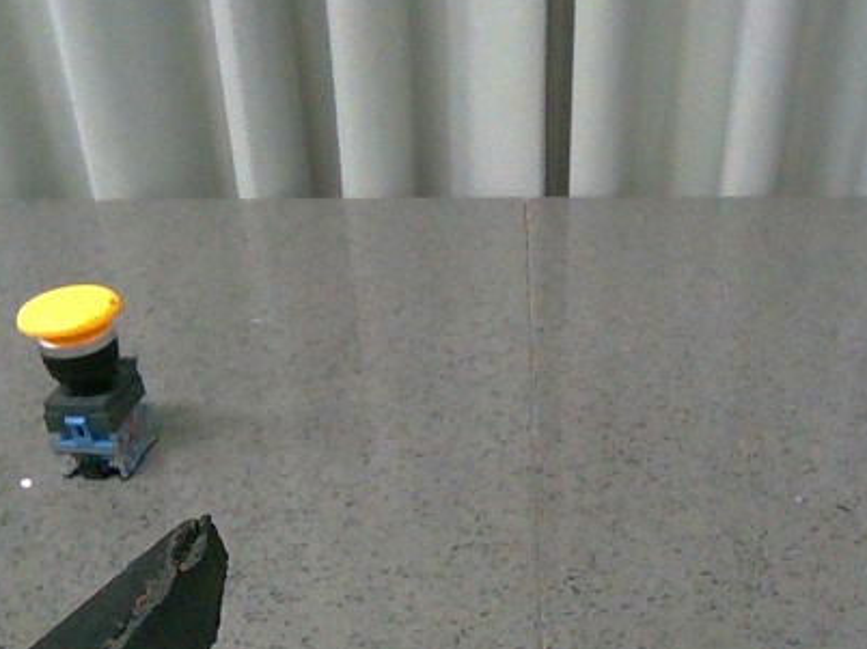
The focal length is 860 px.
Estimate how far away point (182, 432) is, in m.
0.394
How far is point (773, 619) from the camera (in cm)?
29.5
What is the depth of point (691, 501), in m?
0.349
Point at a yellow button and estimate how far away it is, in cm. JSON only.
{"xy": [70, 313], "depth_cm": 33.2}
